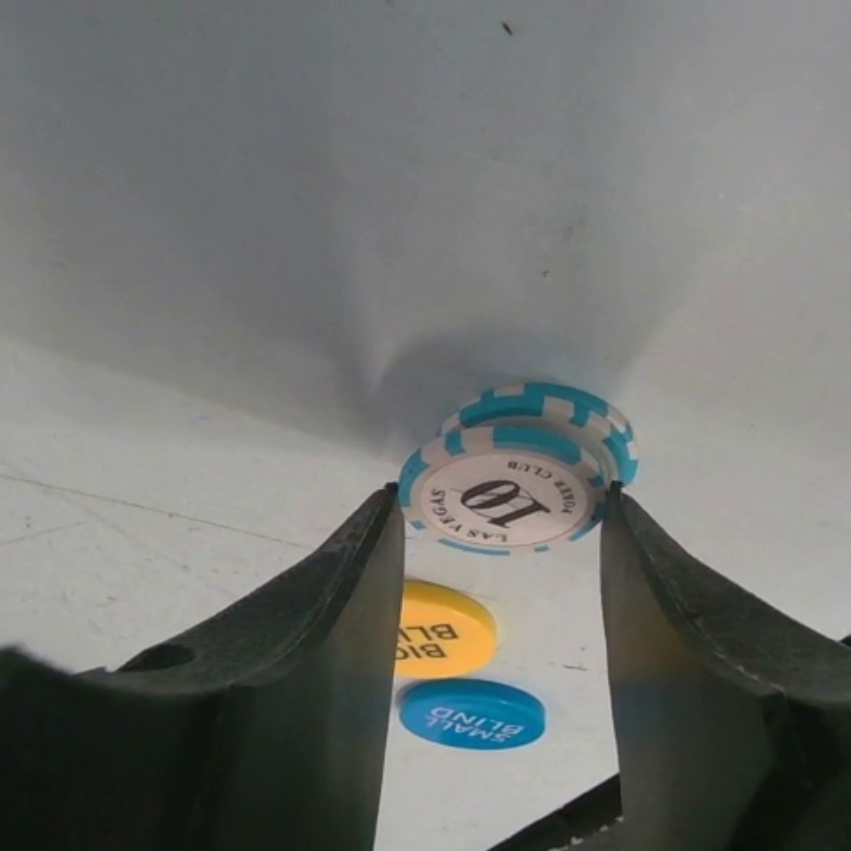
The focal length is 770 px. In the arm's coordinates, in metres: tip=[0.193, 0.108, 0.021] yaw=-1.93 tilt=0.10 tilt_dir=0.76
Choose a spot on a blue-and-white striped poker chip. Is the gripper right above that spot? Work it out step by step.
Blue-and-white striped poker chip: pixel (502, 483)
Where the gripper would land: (503, 512)
Error right in the image: about 0.000 m
Error up in the image: about 0.011 m
Image right, in the arm's axes = (cos(yaw), sin(yaw)) = (cos(-1.93), sin(-1.93)) = (-0.352, -0.936)
Image up, in the arm's axes = (-sin(yaw), cos(yaw)) = (0.936, -0.352)
Move = error right * image right + error up * image up = 0.000 * (-0.352, -0.936) + 0.011 * (0.936, -0.352) = (0.010, -0.004) m
Goal = tip + move = (0.193, 0.108) + (0.010, -0.004) = (0.203, 0.104) m
Distance to move = sqrt(0.010^2 + (-0.004)^2) = 0.011 m
Lined up (within 0.02 m)? 0.011 < 0.02, so yes
